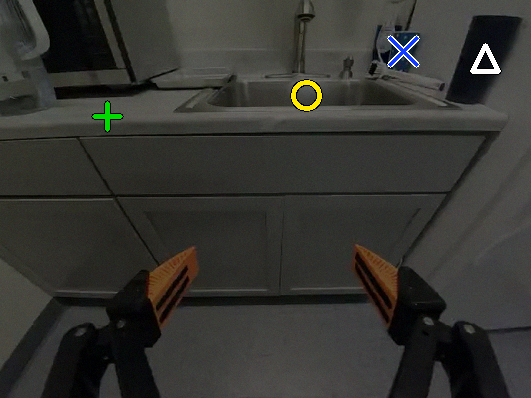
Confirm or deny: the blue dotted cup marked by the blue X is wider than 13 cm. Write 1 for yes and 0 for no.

0

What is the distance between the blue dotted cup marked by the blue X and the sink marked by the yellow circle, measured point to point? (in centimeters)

It's about 36 cm.

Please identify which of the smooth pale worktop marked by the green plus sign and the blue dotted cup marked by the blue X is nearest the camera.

The smooth pale worktop is nearer.

